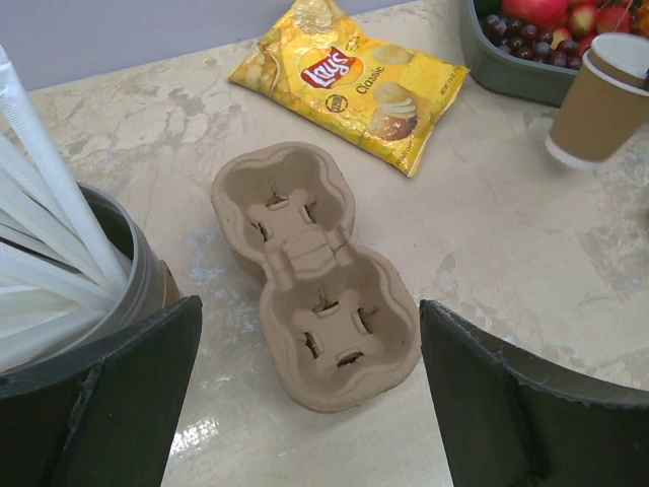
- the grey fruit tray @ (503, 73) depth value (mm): 466
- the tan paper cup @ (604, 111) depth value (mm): 359
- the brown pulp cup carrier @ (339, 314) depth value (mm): 314
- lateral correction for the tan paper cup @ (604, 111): right
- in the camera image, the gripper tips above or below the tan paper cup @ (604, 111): below
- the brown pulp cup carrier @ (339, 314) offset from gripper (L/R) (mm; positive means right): 15
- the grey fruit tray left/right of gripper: right
